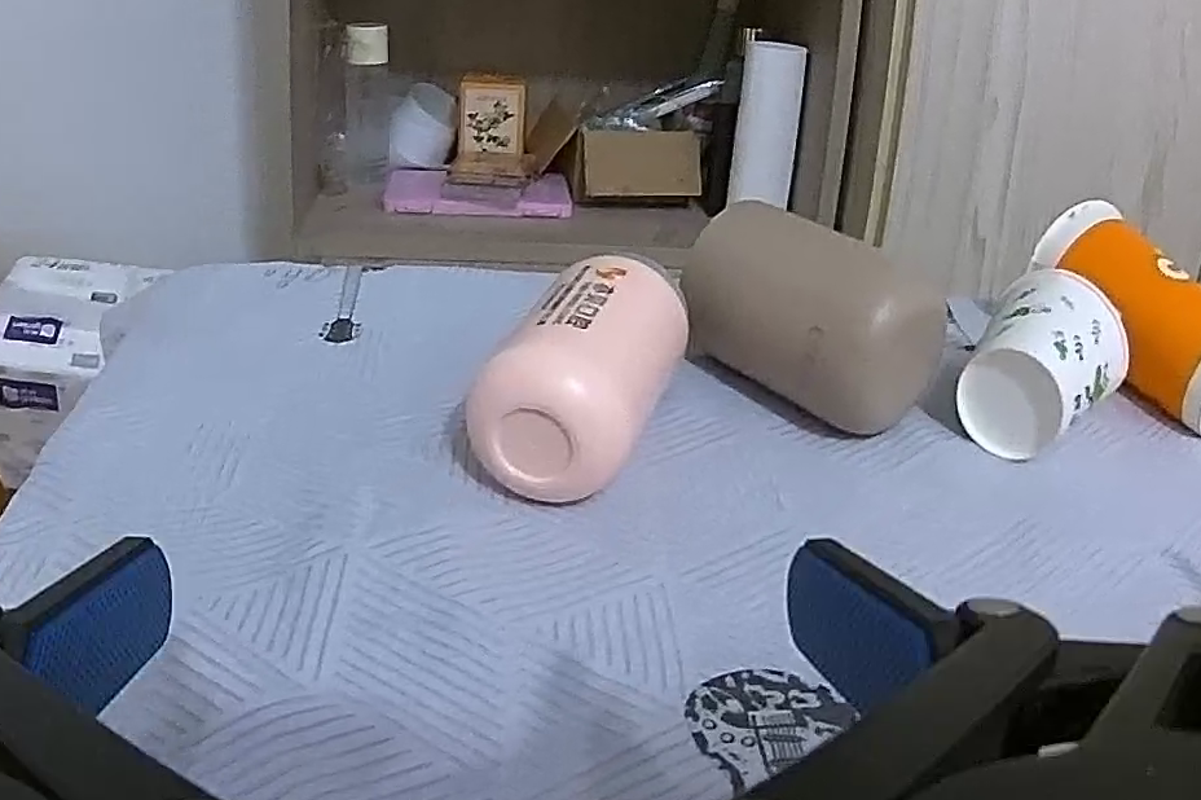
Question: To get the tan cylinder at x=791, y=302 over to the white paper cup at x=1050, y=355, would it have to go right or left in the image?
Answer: Right.

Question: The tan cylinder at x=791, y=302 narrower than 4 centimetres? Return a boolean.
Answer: False

